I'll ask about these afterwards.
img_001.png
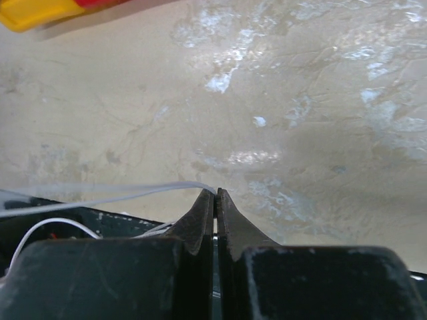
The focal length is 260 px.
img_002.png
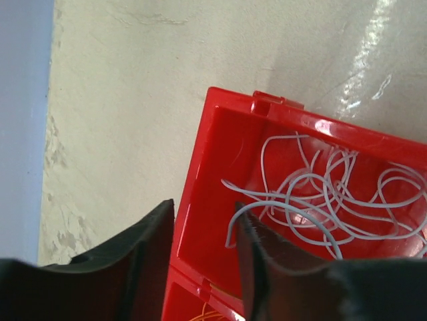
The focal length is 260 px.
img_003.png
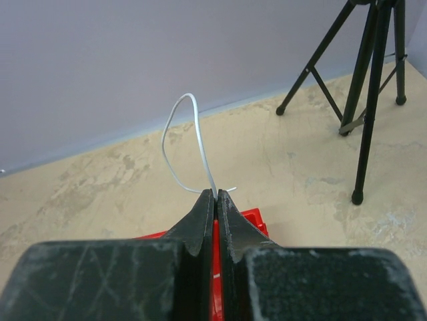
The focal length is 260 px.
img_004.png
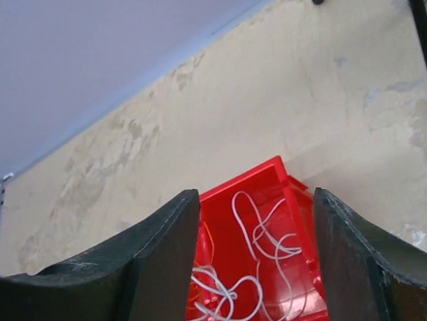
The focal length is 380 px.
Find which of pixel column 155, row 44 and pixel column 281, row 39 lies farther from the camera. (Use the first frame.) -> pixel column 155, row 44
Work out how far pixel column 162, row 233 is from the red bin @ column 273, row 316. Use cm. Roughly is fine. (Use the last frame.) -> about 37 centimetres
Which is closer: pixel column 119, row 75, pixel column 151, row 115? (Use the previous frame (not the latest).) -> pixel column 119, row 75
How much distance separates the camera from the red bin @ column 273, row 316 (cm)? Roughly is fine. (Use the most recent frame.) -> about 43 centimetres
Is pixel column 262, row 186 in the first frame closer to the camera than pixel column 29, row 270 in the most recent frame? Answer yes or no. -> yes
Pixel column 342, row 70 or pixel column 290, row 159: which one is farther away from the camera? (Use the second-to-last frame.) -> pixel column 342, row 70
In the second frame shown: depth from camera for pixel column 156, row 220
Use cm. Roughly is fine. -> about 11 centimetres
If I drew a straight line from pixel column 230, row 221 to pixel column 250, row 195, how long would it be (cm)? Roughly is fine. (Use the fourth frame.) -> about 5 centimetres
